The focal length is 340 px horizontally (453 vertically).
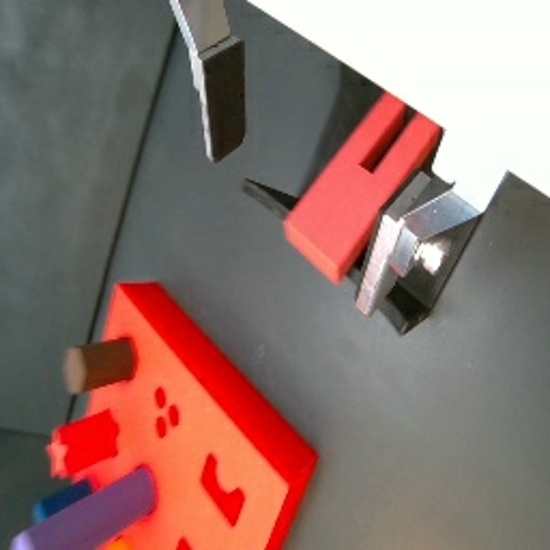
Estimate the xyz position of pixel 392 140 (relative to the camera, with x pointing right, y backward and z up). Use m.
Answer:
(0.086, -0.234, 0.072)

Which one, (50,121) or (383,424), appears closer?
(383,424)

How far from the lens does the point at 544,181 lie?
6.2cm

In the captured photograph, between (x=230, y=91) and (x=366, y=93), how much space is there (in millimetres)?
127

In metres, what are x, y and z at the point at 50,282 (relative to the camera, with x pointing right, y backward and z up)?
(-0.277, -0.423, -0.005)

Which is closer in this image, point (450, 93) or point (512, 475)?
point (450, 93)

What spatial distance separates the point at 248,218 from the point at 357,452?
0.175 meters

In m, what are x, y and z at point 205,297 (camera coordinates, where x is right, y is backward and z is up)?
(-0.064, -0.342, -0.015)

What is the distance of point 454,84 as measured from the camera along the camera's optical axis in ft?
0.219

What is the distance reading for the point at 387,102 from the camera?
217 mm

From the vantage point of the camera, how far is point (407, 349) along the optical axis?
0.235 metres

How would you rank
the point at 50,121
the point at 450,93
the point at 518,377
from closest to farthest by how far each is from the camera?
the point at 450,93
the point at 518,377
the point at 50,121

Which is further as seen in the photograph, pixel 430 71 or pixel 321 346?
pixel 321 346

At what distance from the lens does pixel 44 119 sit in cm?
36.3

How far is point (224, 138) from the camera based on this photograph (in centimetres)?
16.2

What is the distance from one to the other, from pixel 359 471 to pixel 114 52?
0.384 meters

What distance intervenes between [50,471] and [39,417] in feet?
0.195

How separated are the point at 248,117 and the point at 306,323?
0.152 meters

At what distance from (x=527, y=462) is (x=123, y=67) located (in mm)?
430

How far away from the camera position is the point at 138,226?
401mm

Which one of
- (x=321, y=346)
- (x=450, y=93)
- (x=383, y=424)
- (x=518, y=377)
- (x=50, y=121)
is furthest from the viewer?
(x=50, y=121)

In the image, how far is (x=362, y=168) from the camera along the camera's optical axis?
0.202 meters

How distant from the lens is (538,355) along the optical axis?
0.194 m
